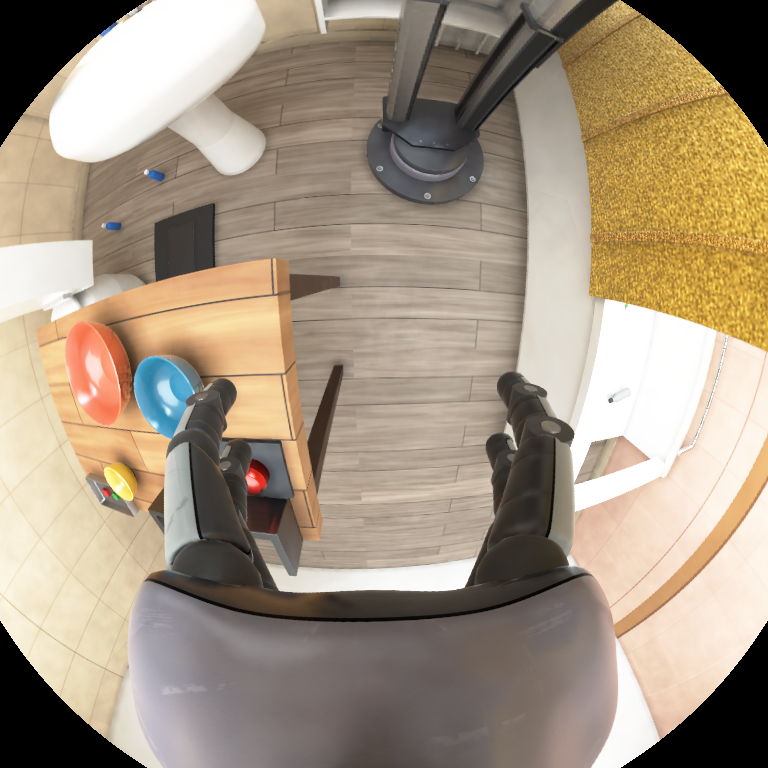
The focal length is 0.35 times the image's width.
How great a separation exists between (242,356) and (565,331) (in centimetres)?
89.3

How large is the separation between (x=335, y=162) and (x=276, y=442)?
1.085 meters

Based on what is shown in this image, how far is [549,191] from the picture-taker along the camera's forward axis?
0.663 metres

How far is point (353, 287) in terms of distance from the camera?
3.385 ft

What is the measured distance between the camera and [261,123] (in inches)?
27.67

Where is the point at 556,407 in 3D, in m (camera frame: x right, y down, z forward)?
(0.594, 0.081, 0.805)

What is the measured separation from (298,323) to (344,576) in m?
1.823

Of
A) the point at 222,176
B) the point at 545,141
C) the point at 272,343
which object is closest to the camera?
the point at 272,343

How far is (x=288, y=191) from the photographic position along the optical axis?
2.811 feet

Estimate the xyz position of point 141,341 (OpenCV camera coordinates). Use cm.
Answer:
(-33.2, -5.8, 26.5)

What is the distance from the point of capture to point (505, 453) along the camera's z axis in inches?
4.87

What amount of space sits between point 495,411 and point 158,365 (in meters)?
1.339

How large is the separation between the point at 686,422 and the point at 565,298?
1120 millimetres

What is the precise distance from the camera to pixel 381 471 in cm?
138.1

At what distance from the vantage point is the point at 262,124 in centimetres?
70.6

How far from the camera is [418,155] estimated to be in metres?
0.722

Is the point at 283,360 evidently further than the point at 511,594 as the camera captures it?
Yes

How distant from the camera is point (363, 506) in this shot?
1.479 m

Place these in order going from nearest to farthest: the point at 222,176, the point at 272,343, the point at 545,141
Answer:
the point at 272,343, the point at 545,141, the point at 222,176

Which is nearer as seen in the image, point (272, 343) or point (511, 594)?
point (511, 594)

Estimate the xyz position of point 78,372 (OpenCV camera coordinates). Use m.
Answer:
(-0.479, -0.018, 0.229)

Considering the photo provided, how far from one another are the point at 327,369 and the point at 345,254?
0.489 meters
